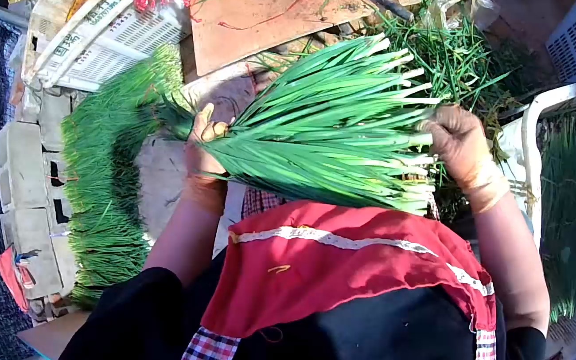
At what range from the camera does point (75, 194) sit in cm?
98.5

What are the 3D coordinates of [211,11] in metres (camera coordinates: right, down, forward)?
(-0.188, -0.429, 0.580)

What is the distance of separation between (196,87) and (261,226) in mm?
791

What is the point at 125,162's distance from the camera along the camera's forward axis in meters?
0.96

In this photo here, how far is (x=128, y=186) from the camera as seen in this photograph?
0.93 metres

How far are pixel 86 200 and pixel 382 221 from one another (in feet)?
4.02

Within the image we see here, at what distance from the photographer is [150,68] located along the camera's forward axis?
849mm

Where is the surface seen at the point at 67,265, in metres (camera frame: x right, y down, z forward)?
(-0.972, 0.429, 0.890)

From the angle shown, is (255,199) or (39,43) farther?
(39,43)

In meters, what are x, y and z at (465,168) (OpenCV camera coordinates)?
(0.201, -0.007, 0.259)

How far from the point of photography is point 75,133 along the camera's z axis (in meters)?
0.96

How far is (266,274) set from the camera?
0.18m

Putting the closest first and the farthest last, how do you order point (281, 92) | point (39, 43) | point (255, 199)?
point (281, 92), point (255, 199), point (39, 43)

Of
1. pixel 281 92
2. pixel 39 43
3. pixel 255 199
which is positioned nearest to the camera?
pixel 281 92

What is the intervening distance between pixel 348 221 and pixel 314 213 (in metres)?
0.03

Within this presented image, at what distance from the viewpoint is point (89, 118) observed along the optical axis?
93.3 centimetres

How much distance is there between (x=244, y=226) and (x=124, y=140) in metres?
0.91

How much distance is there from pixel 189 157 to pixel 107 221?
83.9cm

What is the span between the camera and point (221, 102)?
2.802 ft

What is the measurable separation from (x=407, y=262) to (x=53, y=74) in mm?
1091

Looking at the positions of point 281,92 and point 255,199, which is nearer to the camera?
point 281,92

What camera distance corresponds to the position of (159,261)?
0.33 m
